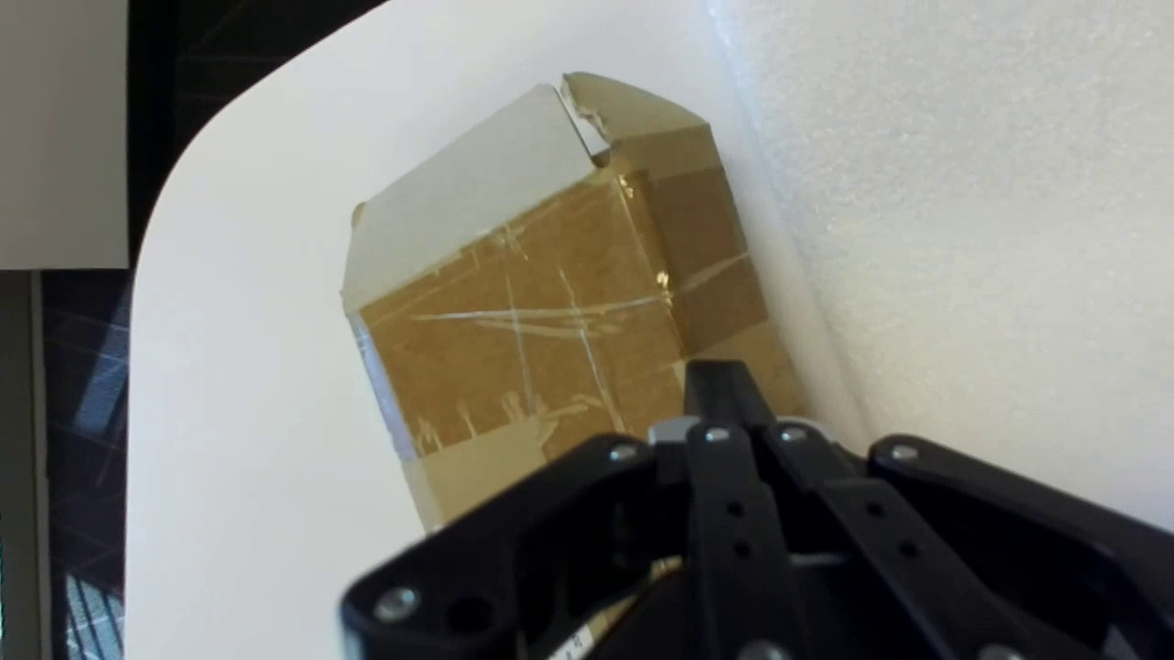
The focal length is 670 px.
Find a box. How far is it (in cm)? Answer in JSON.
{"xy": [548, 278], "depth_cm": 18.6}
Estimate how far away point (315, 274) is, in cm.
30.0
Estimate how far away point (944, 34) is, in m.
0.189
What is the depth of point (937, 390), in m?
0.200
